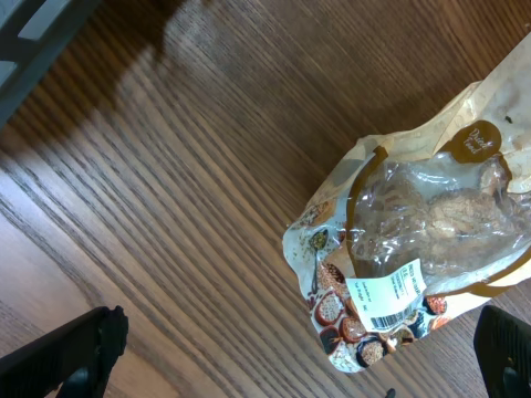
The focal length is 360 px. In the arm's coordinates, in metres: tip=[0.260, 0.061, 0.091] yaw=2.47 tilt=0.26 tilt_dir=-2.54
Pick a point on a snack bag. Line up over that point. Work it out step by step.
Snack bag: at (459, 200)
Where the gripper would land: (284, 244)
Gap right in the image ≈ 0.082 m
Gap up in the image ≈ 0.019 m
Image right, in the arm's axes = (cos(yaw), sin(yaw)) = (cos(2.47), sin(2.47)) = (-0.783, 0.622)
Image up, in the arm's axes = (-sin(yaw), cos(yaw)) = (-0.622, -0.783)
Move = gap right · image right + gap up · image up = 0.082 · (-0.783, 0.622) + 0.019 · (-0.622, -0.783) = (-0.076, 0.036) m
Goal = tip + move = (0.260, 0.061) + (-0.076, 0.036) = (0.184, 0.097) m
Length of the move = √((-0.076)² + 0.036²) = 0.084 m
Lined up already (within 0.02 m)? 0.084 ≥ 0.02, so no
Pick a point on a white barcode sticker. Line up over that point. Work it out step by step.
White barcode sticker: at (386, 296)
Where the gripper would land: (284, 244)
Gap right in the image ≈ 0.053 m
Gap up in the image ≈ -0.032 m
Image right, in the arm's axes = (cos(yaw), sin(yaw)) = (cos(2.47), sin(2.47)) = (-0.783, 0.622)
Image up, in the arm's axes = (-sin(yaw), cos(yaw)) = (-0.622, -0.783)
Move = gap right · image right + gap up · image up = 0.053 · (-0.783, 0.622) + (-0.032) · (-0.622, -0.783) = (-0.022, 0.058) m
Goal = tip + move = (0.260, 0.061) + (-0.022, 0.058) = (0.238, 0.119) m
Length of the move = √((-0.022)² + 0.058²) = 0.062 m
Lined up already (within 0.02 m)? 0.062 ≥ 0.02, so no
